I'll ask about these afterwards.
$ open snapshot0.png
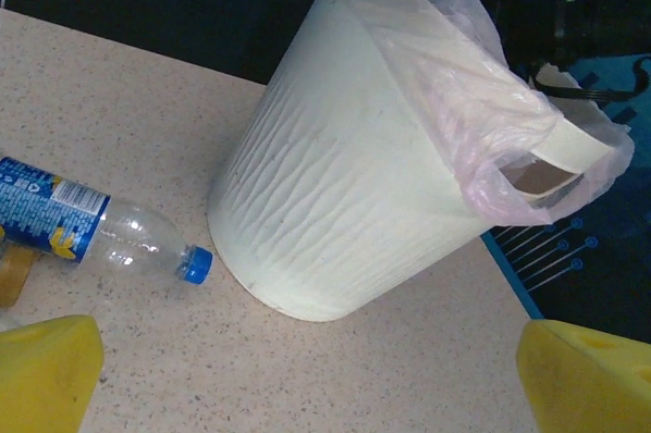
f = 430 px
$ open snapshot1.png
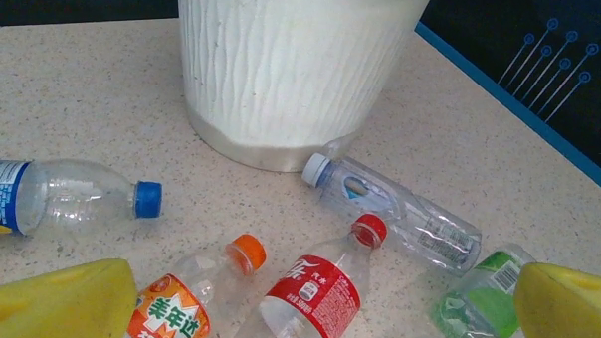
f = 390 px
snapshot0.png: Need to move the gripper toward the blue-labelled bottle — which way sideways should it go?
left
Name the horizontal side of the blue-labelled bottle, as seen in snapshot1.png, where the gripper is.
left
